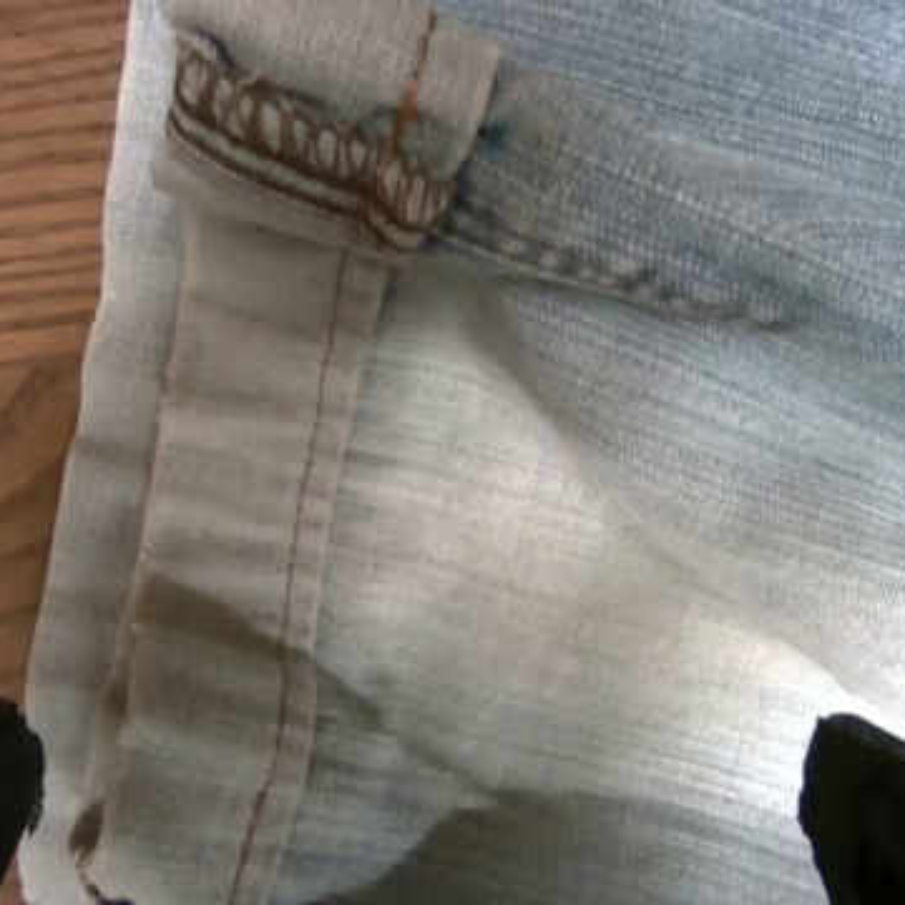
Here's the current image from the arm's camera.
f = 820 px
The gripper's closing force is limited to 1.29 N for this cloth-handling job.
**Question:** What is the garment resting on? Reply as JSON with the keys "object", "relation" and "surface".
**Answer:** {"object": "garment", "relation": "on", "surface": "wooden surface"}

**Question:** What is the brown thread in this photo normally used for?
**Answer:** It is used to sew pieces of fabric together and hold hems and seams in place.

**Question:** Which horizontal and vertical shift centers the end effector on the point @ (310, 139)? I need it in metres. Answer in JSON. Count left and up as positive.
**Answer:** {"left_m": 0.018, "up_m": 0.059}

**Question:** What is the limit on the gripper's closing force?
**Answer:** 1.29 N

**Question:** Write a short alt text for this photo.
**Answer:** Close-up of faded fabric with a stitched hem and seam, with dark gripper tips at the lower edges.

